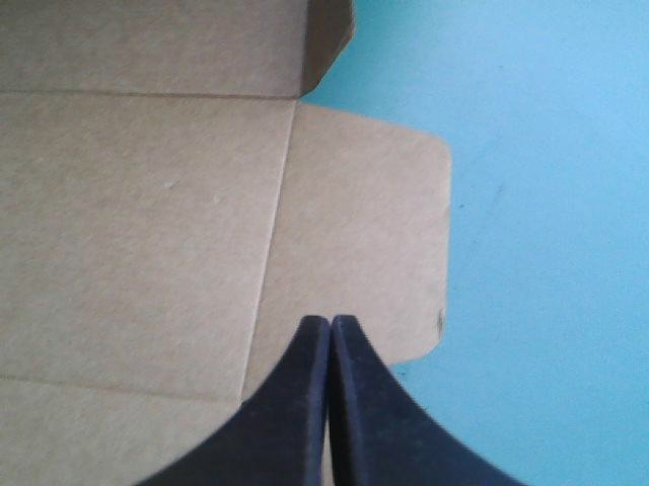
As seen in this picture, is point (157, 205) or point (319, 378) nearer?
point (319, 378)

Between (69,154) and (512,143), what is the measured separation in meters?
0.35

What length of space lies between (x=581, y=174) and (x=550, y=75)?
0.12 metres

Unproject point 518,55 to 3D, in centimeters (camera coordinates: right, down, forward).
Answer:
(18.9, -16.0, 49.0)

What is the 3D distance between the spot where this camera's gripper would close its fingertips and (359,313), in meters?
0.21

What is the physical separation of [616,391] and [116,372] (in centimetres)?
31.3

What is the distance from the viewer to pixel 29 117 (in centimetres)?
38.6

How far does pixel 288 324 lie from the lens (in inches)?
12.78

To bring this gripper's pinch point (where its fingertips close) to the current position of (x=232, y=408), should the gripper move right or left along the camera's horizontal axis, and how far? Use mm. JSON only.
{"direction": "left", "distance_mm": 54}

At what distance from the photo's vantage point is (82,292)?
321 millimetres

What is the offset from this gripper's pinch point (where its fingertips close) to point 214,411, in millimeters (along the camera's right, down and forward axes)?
(-65, 80, 170)

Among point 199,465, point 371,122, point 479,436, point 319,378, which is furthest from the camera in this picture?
point 371,122

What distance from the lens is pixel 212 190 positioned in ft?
1.22

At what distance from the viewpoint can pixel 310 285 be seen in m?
0.34

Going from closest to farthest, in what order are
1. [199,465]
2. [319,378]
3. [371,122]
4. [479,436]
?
[199,465] → [319,378] → [479,436] → [371,122]

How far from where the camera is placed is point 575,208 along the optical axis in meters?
0.40

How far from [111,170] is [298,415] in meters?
0.34

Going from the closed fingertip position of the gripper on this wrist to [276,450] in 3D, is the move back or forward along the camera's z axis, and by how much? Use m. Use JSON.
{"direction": "back", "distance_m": 0.055}

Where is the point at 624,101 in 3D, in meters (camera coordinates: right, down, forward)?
(0.280, -0.110, 0.471)

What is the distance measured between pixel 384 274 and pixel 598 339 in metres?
0.15

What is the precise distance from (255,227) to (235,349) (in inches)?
3.51

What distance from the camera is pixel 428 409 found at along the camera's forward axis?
12.10 inches

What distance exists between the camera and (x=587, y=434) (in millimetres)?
310

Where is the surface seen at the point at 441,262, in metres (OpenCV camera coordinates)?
(0.085, 0.031, 0.362)

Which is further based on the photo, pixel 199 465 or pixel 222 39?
pixel 222 39

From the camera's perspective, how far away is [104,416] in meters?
0.28
